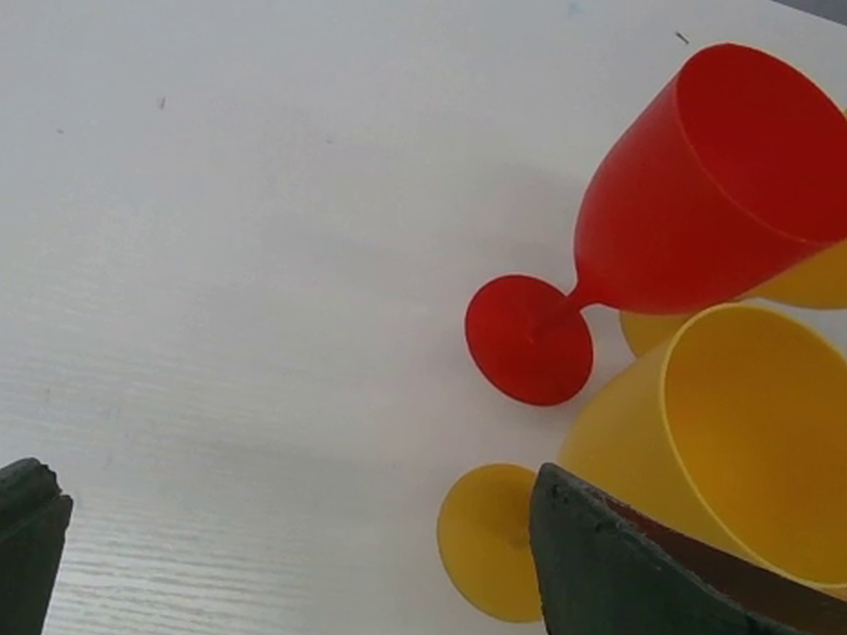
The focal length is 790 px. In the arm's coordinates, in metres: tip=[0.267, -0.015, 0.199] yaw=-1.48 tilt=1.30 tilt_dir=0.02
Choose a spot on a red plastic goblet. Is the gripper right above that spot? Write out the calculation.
Red plastic goblet: at (746, 178)
Where the gripper would land: (188, 604)
Error right in the image ≈ 0.194 m
Error up in the image ≈ 0.154 m
Image right, in the arm's axes = (cos(yaw), sin(yaw)) = (cos(-1.48), sin(-1.48)) = (0.091, -0.996)
Image up, in the arm's axes = (-sin(yaw), cos(yaw)) = (0.996, 0.091)
Move = error right · image right + error up · image up = 0.194 · (0.091, -0.996) + 0.154 · (0.996, 0.091) = (0.171, -0.179) m
Target = tip + move = (0.267, -0.015) + (0.171, -0.179) = (0.438, -0.194) m
Distance to move = √(0.171² + (-0.179)²) = 0.248 m
Lined up (within 0.02 m)? 0.248 ≥ 0.02, so no
